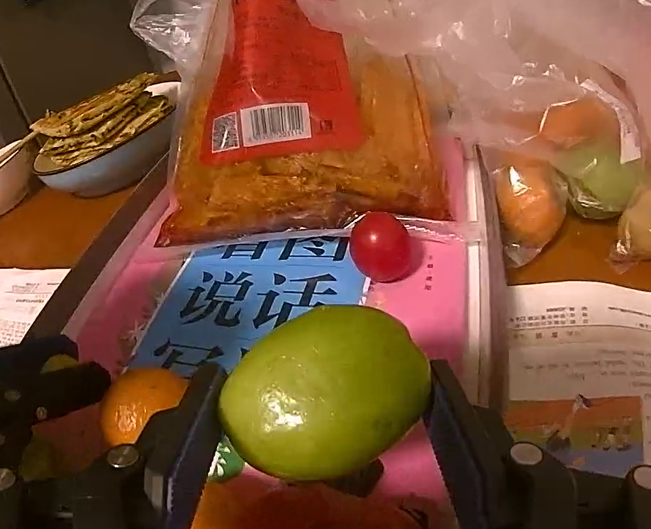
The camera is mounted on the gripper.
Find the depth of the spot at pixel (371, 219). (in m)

Approximately 0.204 m.

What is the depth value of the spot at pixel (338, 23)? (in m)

0.201 m from the camera.

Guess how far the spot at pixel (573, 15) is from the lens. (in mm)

The spot at pixel (573, 15) sits about 143 mm away.

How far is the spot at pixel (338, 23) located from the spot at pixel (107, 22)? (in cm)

That's roughly 116.6 cm.

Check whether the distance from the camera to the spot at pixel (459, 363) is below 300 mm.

yes

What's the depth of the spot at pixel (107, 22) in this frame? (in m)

That's 0.996 m.

